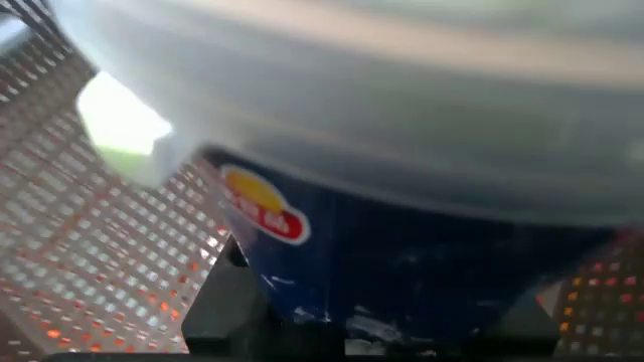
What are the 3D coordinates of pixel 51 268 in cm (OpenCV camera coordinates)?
(-19.6, 6.1, 23.7)

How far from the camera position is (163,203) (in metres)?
0.248

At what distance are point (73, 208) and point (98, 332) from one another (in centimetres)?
9.5

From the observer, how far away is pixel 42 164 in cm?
26.1

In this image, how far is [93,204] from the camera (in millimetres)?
252

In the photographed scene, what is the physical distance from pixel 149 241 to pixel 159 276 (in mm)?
27

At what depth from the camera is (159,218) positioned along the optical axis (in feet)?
0.806

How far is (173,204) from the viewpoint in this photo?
24.8 centimetres

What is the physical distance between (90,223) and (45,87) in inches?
5.01

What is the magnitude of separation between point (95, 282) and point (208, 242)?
0.086 m

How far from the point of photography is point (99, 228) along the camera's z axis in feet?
0.809

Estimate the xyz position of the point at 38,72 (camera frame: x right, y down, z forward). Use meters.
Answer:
(-0.234, -0.093, 0.270)

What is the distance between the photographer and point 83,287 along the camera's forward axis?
0.234 m

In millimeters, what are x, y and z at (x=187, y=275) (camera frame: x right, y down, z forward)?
(-94, 63, 231)

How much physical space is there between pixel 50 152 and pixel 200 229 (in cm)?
14.5

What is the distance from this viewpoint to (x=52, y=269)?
0.777ft

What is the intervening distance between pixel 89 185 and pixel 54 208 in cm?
3.0

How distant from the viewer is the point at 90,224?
24.7 cm
